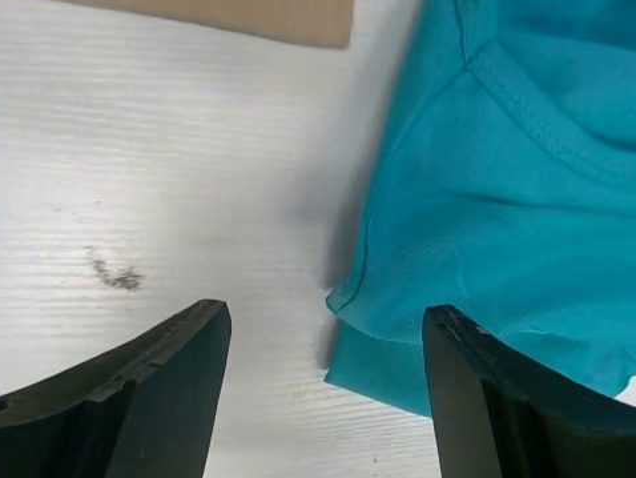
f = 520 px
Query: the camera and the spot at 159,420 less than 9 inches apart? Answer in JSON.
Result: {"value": true}
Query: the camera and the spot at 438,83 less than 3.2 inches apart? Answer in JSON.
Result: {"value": false}
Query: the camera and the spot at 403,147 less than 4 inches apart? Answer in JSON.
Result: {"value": false}
